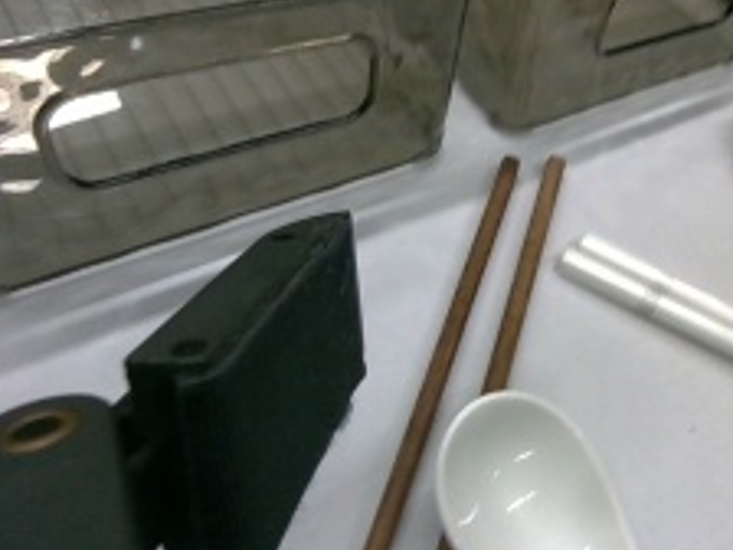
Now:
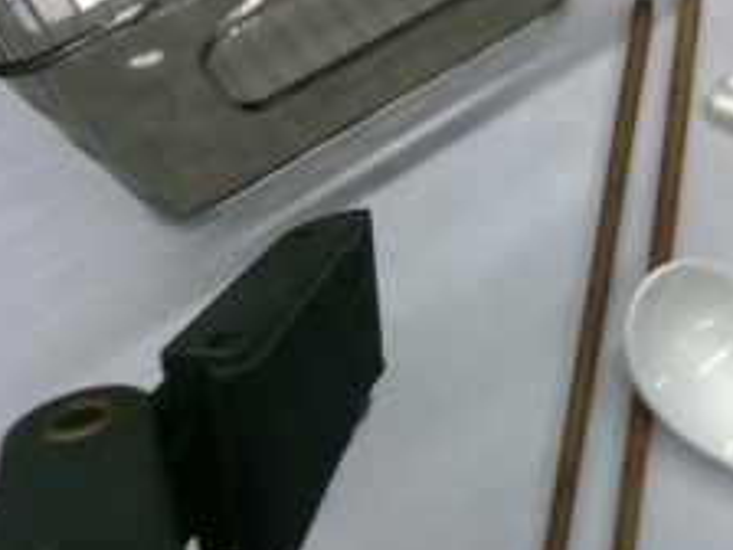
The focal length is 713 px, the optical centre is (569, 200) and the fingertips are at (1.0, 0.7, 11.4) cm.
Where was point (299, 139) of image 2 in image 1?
[132, 235]
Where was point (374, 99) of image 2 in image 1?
[225, 210]
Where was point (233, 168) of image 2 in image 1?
[46, 253]
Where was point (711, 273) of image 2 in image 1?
[536, 408]
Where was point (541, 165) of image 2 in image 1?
[385, 296]
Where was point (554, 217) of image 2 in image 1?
[389, 348]
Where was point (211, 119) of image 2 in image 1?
[33, 188]
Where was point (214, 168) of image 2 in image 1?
[23, 248]
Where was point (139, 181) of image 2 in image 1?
out of view
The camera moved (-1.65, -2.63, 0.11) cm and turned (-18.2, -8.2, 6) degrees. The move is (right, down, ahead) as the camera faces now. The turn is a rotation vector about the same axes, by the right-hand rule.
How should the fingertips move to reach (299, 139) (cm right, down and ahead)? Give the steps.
Match in image 1: (132, 235)
Lens distortion: small
With the camera's turn undone = (132, 235) rotated by (18.2, 8.2, -6) degrees = (248, 49)
Shift in y = 49 − 139 = -90 px
Pixels from centre = 49 − 200 = -151 px
Depth = (focal length × move down − pixels from centre × move ahead) / shift = (713 × (-2.63) − (-151) × 0.11) / (-90) = (-1875.19 − (-16.61)) / (-90) = -1858.58 / (-90) = 20.7 cm
Right of the camera = (x − centre x) × depth / focal length = (299 − 569) × 20.7 / 713 = -7.8 cm
Down from the camera = (y − centre y) × depth / focal length = (139 − 200) × 20.7 / 713 = -1.8 cm
From the fingertips = (right, down, depth) − fingertips = (-7.8, -1.8, 20.7) − (1.0, 0.7, 11.4) = (-8.8, -2.5, 9.3) cm
Is that point where the fingertips would close? no
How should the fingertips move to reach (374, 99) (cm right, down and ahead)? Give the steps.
Match in image 1: (225, 210)
Lens distortion: small
With the camera's turn undone = (225, 210) rotated by (18.2, 8.2, -6) degrees = (324, 14)
Shift in y = 14 − 99 = -85 px
Pixels from centre = 14 − 200 = -186 px
Depth = (focal length × move down − pixels from centre × move ahead) / shift = (713 × (-2.63) − (-186) × 0.11) / (-85) = (-1875.19 − (-20.46)) / (-85) = -1854.73 / (-85) = 21.8 cm
Right of the camera = (x − centre x) × depth / focal length = (374 − 569) × 21.8 / 713 = -6.0 cm
Down from the camera = (y − centre y) × depth / focal length = (99 − 200) × 21.8 / 713 = -3.1 cm
From the fingertips = (right, down, depth) − fingertips = (-6.0, -3.1, 21.8) − (1.0, 0.7, 11.4) = (-7.0, -3.8, 10.4) cm
Is that point where the fingertips would close? no
